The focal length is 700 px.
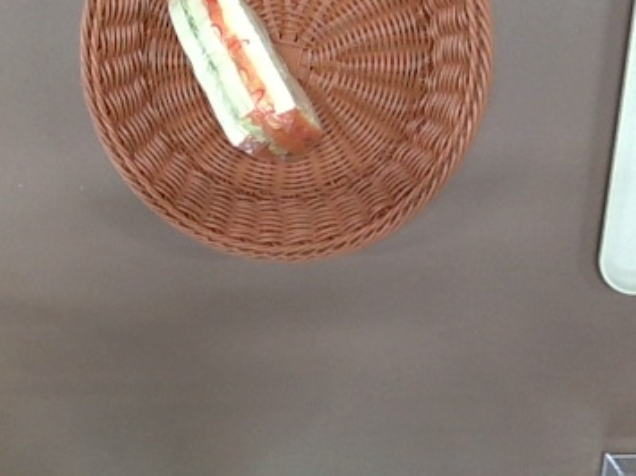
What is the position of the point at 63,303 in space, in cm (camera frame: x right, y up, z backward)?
(-23.2, -6.0, -61.9)

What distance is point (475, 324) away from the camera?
627mm

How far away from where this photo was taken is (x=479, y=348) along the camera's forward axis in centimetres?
63.4

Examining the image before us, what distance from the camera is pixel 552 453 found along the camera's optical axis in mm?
667

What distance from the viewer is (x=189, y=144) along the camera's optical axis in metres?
0.565

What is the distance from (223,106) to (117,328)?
271 mm

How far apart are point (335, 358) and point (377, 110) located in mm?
228

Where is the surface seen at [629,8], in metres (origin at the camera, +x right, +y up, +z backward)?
(0.235, 0.173, -0.550)

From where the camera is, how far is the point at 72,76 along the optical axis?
56.0cm

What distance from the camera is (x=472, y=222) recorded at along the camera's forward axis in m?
0.599

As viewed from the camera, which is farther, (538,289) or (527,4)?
(538,289)

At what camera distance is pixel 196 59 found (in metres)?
0.476

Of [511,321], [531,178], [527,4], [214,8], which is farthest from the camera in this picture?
[511,321]

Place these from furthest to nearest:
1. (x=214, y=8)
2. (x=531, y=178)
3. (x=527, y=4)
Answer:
(x=531, y=178) > (x=527, y=4) > (x=214, y=8)

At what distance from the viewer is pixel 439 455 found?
667 mm

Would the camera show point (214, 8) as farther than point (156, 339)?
No

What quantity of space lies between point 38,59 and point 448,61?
0.322 meters

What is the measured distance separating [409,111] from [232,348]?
0.261 m

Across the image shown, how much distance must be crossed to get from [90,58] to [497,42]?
0.308 metres

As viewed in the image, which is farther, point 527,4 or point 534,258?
point 534,258

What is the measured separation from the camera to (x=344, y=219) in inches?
22.03

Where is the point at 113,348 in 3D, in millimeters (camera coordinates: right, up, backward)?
(-190, -103, -632)

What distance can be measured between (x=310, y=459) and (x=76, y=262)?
0.958 feet
